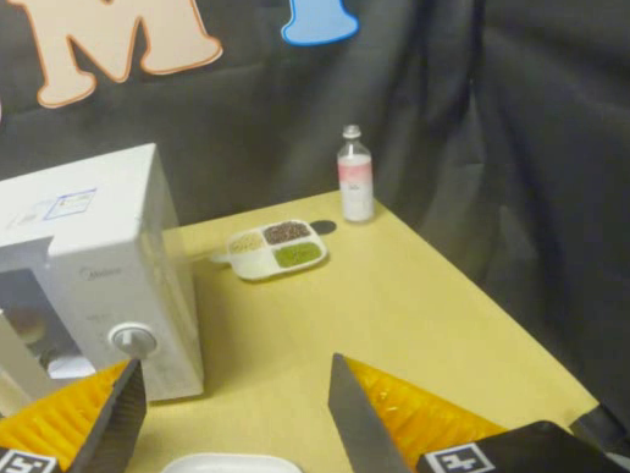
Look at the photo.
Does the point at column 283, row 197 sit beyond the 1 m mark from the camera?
no
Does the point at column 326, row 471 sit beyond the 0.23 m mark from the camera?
yes
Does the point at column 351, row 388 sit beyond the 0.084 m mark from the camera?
yes
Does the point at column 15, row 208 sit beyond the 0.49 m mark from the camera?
no
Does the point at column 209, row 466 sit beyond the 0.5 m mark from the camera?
no
